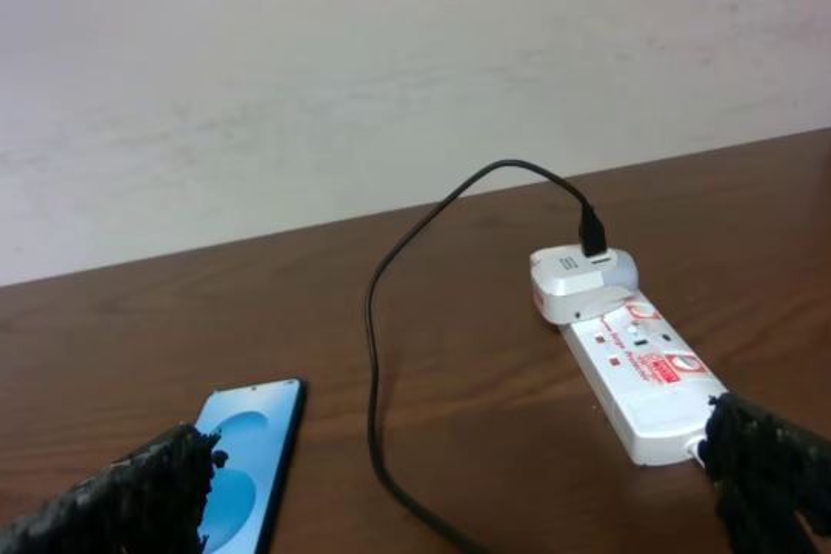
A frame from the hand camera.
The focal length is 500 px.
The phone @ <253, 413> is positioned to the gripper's left.
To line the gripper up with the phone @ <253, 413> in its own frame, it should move 5 in to the left and 6 in down.
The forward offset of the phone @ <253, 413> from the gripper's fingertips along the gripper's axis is 8 in.
